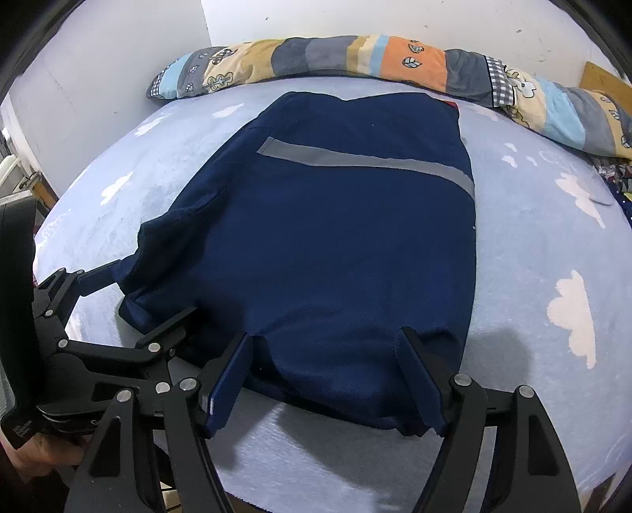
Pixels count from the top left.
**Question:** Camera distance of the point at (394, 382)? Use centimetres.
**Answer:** 10.0 centimetres.

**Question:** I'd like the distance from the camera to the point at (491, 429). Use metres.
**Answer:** 0.106 metres.

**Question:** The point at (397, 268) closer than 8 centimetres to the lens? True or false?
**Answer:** False.

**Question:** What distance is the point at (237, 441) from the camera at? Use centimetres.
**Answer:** 12.1 centimetres.

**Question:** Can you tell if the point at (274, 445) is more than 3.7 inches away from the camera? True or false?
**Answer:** True.

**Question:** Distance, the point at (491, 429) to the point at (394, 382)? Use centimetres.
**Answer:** 9.7 centimetres.

